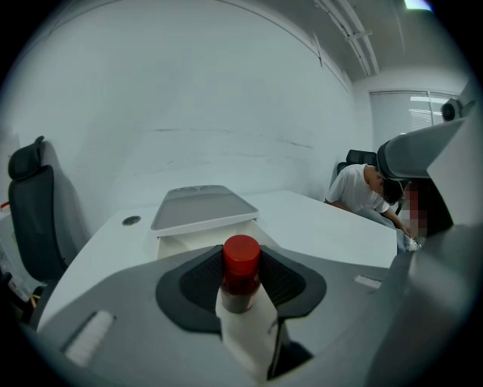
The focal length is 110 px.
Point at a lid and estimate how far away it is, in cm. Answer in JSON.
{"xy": [202, 205], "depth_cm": 23.7}
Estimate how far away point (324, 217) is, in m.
0.359
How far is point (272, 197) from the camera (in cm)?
56.9
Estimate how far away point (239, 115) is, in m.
0.486
